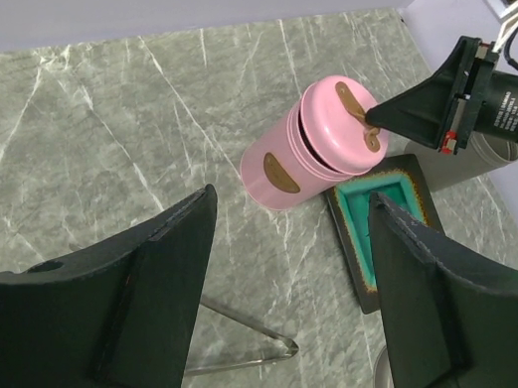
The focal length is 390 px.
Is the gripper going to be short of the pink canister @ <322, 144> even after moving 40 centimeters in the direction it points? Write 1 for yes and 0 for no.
0
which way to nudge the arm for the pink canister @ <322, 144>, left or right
right
